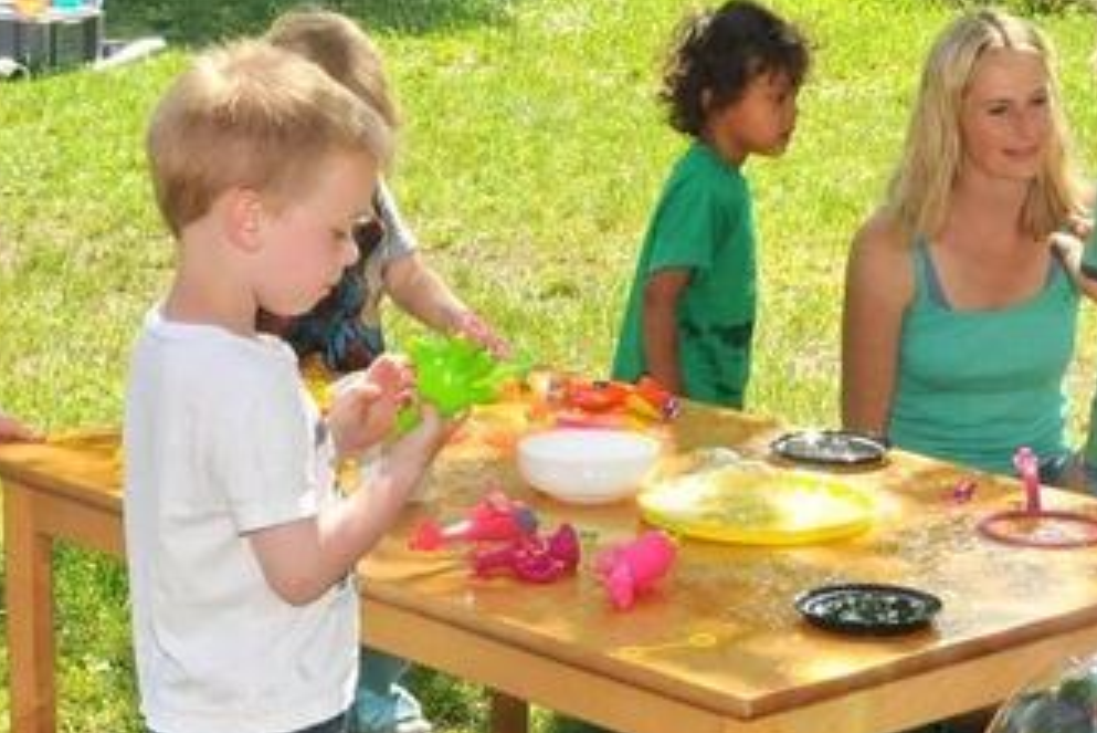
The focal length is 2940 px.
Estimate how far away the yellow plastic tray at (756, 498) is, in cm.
439.8
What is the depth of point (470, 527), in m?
4.215
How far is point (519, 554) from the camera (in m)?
4.105
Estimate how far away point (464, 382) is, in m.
3.654
